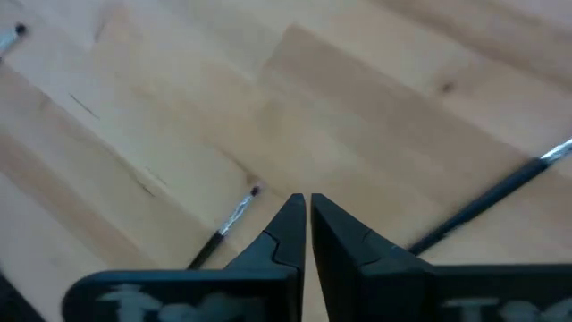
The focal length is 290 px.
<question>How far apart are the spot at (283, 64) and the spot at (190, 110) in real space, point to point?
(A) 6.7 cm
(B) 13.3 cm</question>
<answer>(A) 6.7 cm</answer>
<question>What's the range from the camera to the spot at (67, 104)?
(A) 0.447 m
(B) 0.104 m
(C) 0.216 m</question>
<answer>(C) 0.216 m</answer>
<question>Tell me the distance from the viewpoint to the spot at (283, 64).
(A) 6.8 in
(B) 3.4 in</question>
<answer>(A) 6.8 in</answer>
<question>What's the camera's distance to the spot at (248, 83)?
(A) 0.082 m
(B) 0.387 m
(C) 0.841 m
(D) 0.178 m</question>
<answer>(D) 0.178 m</answer>
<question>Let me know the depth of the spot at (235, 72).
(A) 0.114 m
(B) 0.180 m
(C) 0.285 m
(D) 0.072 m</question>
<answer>(B) 0.180 m</answer>
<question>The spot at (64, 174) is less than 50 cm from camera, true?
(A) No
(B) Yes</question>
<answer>(B) Yes</answer>
